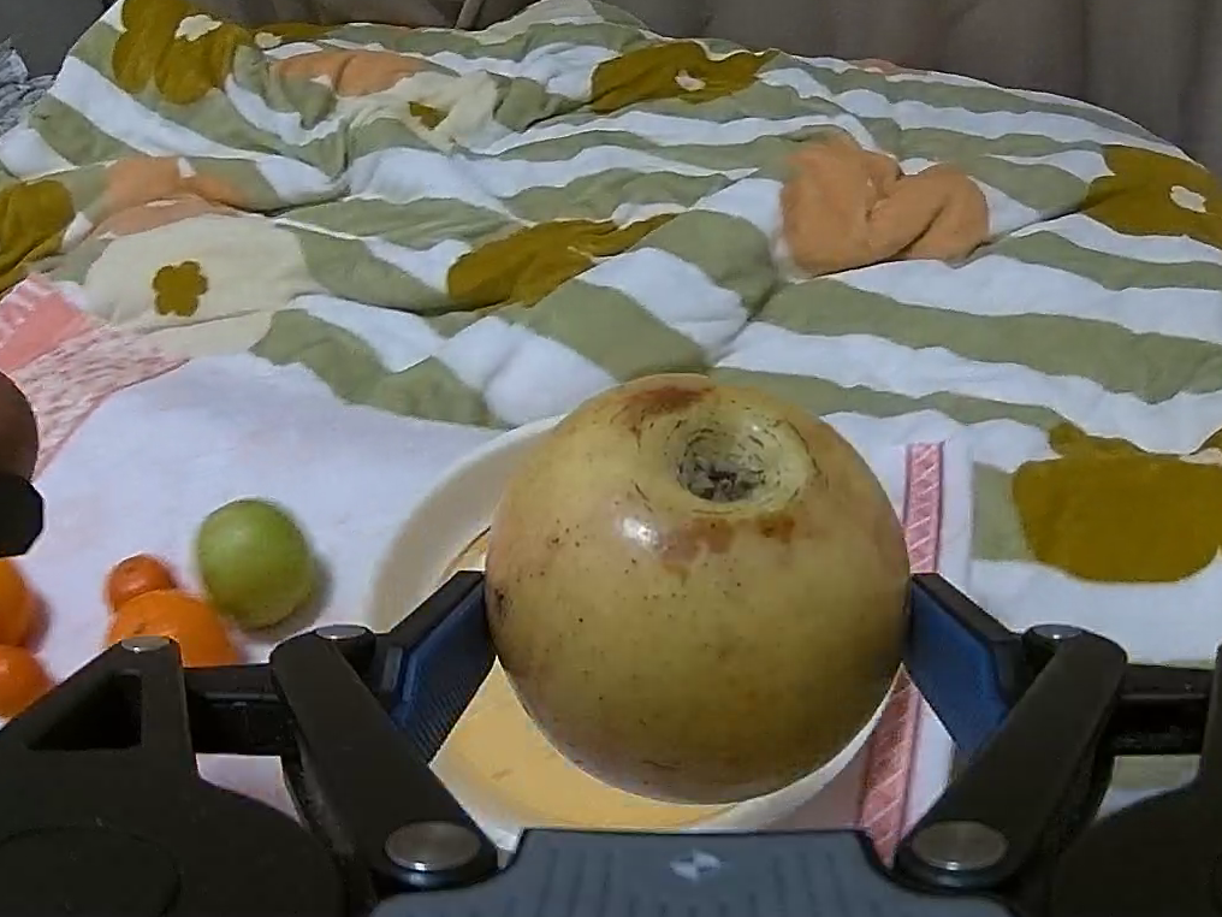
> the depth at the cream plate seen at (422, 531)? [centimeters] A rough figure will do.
35 cm.
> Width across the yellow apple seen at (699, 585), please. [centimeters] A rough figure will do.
6 cm.
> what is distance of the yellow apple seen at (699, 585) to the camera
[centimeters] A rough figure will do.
11 cm.
